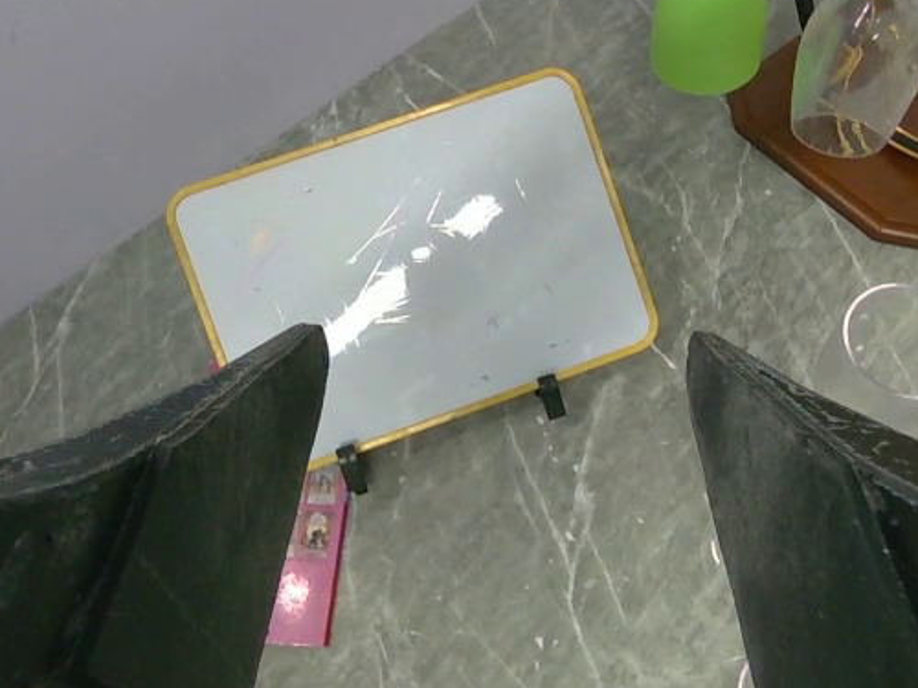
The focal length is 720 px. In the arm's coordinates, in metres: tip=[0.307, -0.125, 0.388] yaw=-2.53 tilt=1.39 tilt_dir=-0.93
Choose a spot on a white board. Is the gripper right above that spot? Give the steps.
White board: pixel (450, 237)
Where the gripper would land: (606, 564)
Offset right in the picture ≈ -0.092 m
Offset up in the picture ≈ 0.203 m
Picture right, in the arm's axes = (cos(yaw), sin(yaw)) = (cos(-2.53), sin(-2.53)) = (-0.819, -0.574)
Picture up, in the arm's axes = (-sin(yaw), cos(yaw)) = (0.574, -0.819)
Move = offset right × picture right + offset up × picture up = -0.092 × (-0.819, -0.574) + 0.203 × (0.574, -0.819) = (0.192, -0.113) m
Goal = tip + move = (0.307, -0.125) + (0.192, -0.113) = (0.499, -0.238) m
Length of the move = √(0.192² + (-0.113)²) = 0.223 m
Lined up (within 0.02 m)? 0.223 ≥ 0.02, so no
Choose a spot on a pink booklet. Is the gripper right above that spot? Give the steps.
Pink booklet: pixel (303, 608)
Where the gripper would land: (606, 564)
Offset right in the picture ≈ -0.203 m
Offset up in the picture ≈ -0.027 m
Picture right, in the arm's axes = (cos(yaw), sin(yaw)) = (cos(-2.53), sin(-2.53)) = (-0.819, -0.574)
Picture up, in the arm's axes = (-sin(yaw), cos(yaw)) = (0.574, -0.819)
Move = offset right × picture right + offset up × picture up = -0.203 × (-0.819, -0.574) + (-0.027) × (0.574, -0.819) = (0.151, 0.139) m
Goal = tip + move = (0.307, -0.125) + (0.151, 0.139) = (0.458, 0.014) m
Length of the move = √(0.151² + 0.139²) = 0.205 m
Lined up (within 0.02 m)? 0.205 ≥ 0.02, so no
